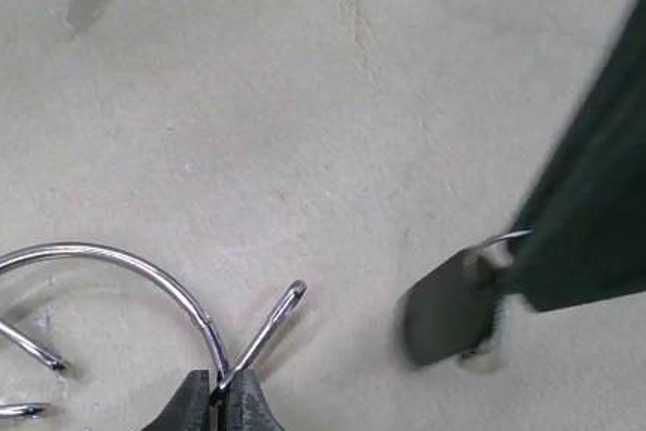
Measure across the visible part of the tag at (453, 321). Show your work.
Real size ≈ 2.0 cm
Edges: (440, 265), (461, 354)
Apparent size = √((461 − 440)² + (354 − 265)²) = 91 px
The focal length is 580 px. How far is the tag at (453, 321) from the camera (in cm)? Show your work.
Depth = focal length × real size / apparent size = 580 × 2.0 / 91 = 12.7 cm
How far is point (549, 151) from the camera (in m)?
0.186
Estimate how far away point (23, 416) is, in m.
0.153
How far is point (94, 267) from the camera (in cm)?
16.9
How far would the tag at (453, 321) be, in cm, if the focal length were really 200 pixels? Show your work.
Depth = focal length × real size / apparent size = 200 × 2.0 / 91 = 4.4 cm
